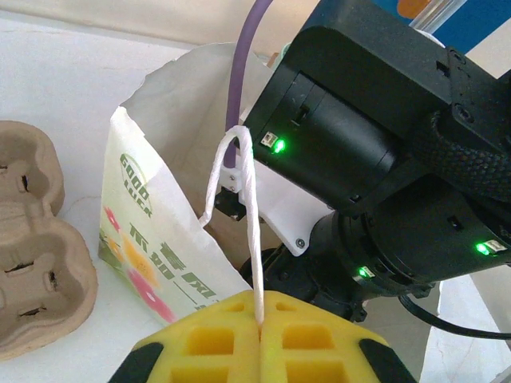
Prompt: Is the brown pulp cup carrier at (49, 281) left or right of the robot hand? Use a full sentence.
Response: With the gripper as reference, the brown pulp cup carrier sits to the left.

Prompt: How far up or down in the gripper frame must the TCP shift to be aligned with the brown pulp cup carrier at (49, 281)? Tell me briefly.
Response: Go 13.2 centimeters down.

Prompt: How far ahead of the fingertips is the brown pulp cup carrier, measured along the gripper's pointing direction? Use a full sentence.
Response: Only counting the approach direction, the brown pulp cup carrier is forward of the fingertip plane by 15.7 centimeters.

